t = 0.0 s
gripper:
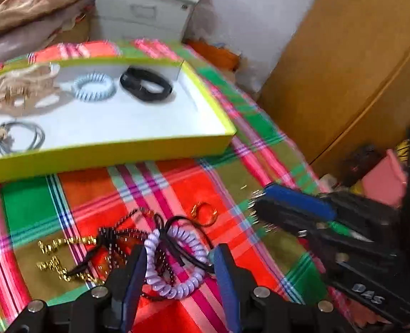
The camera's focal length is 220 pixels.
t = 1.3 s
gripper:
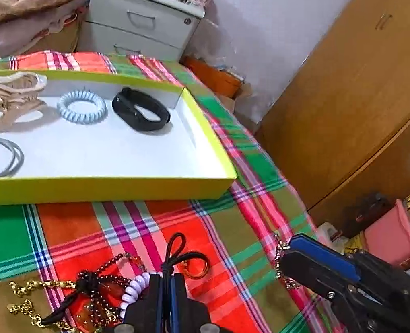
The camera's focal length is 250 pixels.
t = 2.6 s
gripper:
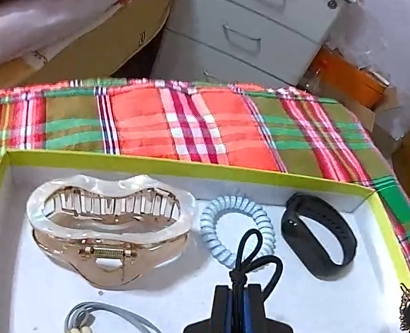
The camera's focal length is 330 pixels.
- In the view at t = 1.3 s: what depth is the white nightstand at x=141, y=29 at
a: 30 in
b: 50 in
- a
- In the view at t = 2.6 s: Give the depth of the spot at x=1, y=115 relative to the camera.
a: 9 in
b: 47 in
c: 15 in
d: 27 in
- a
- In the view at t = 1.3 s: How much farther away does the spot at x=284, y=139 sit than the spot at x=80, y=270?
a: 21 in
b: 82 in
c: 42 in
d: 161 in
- c
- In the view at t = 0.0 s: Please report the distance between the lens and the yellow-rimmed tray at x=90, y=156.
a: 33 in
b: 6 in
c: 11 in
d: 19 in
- b
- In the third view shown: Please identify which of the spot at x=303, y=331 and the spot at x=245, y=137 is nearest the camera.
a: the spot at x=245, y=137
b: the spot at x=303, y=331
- b
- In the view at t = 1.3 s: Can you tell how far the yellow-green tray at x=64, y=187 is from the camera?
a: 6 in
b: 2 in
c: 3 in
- a
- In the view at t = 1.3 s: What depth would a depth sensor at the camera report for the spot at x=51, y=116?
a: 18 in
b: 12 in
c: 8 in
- c
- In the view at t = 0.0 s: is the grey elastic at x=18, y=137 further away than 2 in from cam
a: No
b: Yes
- b
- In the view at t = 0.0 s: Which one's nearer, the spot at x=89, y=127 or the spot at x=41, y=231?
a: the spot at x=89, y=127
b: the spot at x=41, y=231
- b
